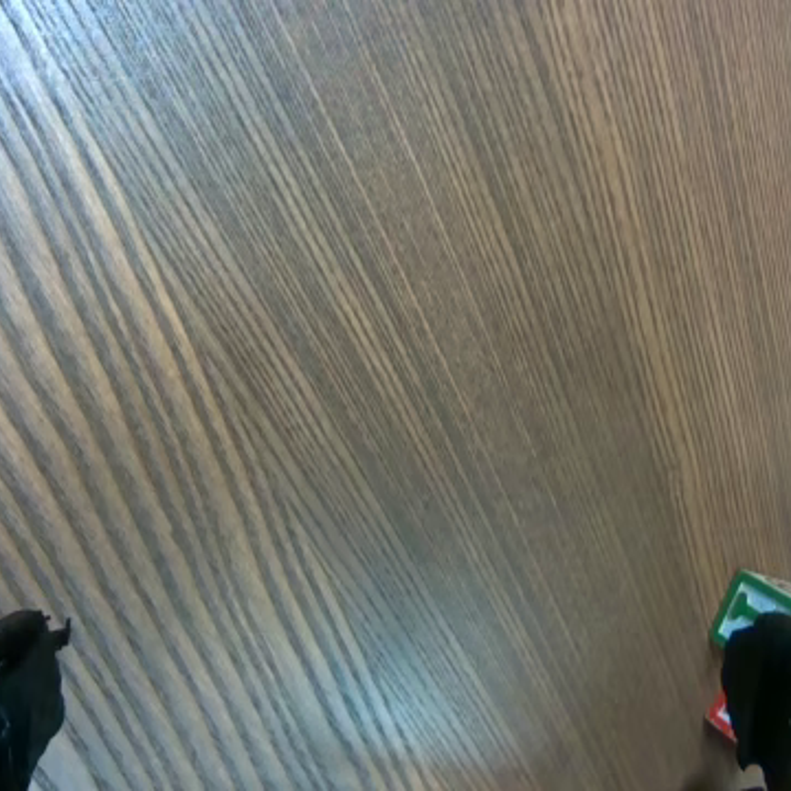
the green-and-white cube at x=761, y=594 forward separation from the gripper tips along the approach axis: 13.6 cm.
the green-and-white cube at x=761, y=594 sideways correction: 13.3 cm right.
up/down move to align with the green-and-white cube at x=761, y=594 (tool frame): 11.2 cm down.
